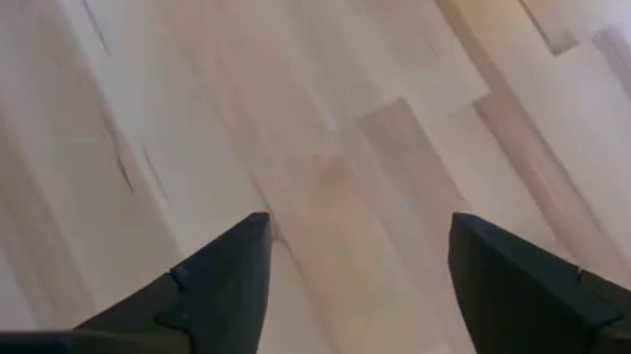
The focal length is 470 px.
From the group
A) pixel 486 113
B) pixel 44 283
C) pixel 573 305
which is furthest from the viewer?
pixel 486 113

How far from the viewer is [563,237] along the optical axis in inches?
9.37

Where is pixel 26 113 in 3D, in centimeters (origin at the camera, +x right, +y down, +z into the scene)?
(-14.0, -3.1, 23.0)

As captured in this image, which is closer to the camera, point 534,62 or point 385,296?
point 385,296

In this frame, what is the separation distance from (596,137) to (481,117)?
2.55 inches

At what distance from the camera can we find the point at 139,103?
0.234 metres

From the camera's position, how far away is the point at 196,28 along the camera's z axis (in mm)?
243

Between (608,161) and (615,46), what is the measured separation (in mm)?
67

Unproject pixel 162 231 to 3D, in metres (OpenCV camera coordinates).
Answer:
(-0.072, 0.026, 0.225)

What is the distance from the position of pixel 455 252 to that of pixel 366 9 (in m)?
0.183

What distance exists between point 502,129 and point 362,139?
0.075m

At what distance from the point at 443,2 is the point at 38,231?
0.236 meters

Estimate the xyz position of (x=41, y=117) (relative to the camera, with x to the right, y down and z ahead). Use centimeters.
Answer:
(-13.3, -2.9, 23.0)

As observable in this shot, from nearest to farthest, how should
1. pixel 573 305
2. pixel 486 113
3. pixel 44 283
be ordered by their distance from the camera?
pixel 573 305 → pixel 44 283 → pixel 486 113

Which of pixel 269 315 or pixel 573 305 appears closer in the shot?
pixel 573 305

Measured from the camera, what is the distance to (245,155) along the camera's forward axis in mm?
234

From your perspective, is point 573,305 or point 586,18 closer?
point 573,305

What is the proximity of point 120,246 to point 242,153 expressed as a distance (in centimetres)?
7.1

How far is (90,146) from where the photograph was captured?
9.04 inches

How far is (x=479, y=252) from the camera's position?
0.293ft

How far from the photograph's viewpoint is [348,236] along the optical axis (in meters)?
0.231

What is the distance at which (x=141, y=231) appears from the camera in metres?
0.225

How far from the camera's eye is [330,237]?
0.756ft
